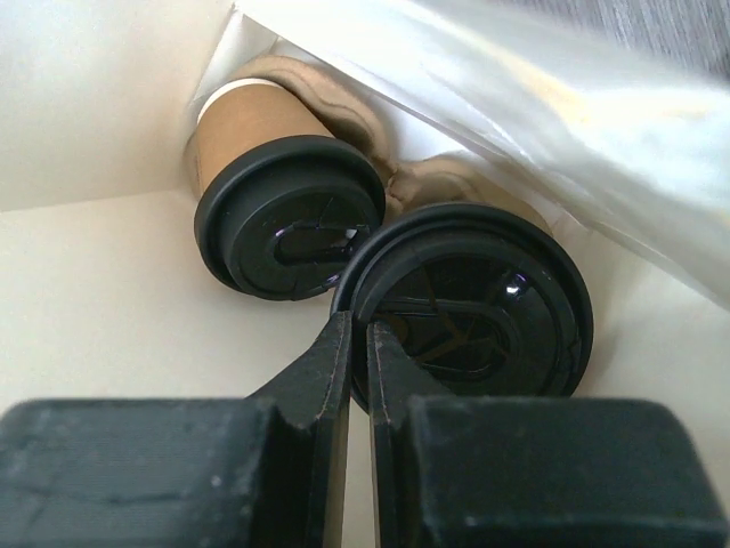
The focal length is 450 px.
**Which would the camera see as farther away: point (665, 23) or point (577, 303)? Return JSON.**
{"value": "point (665, 23)"}

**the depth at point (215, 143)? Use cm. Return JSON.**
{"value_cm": 20.5}

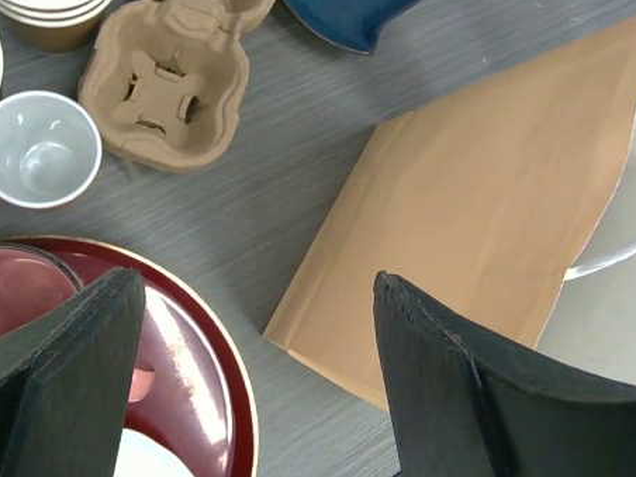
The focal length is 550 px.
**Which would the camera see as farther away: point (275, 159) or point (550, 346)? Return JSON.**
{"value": "point (275, 159)"}

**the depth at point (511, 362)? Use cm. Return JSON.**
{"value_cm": 8.7}

